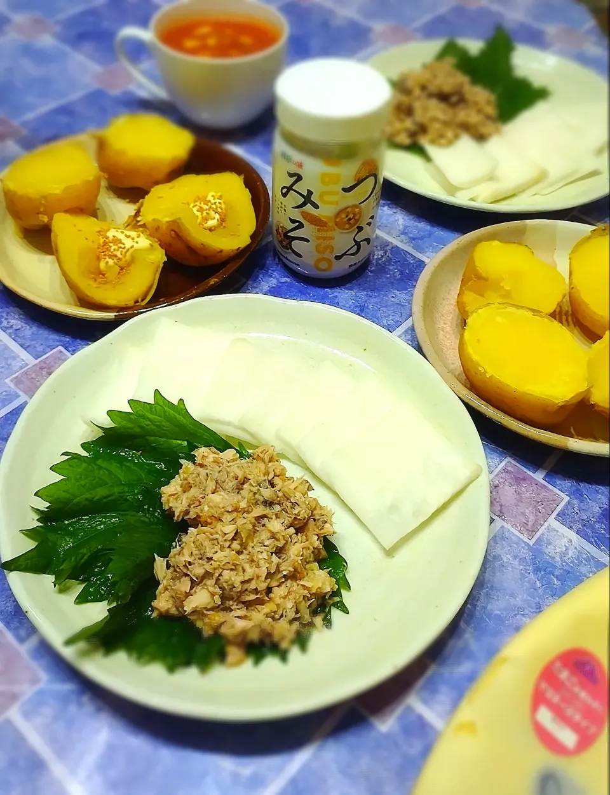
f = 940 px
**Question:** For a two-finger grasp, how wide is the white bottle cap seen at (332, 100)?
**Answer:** About 2 inches.

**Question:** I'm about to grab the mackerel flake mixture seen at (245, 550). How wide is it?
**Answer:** About 3 inches.

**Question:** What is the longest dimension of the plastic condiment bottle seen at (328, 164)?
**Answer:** About 4 inches.

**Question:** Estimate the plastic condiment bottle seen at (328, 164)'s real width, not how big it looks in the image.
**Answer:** About 2 inches.

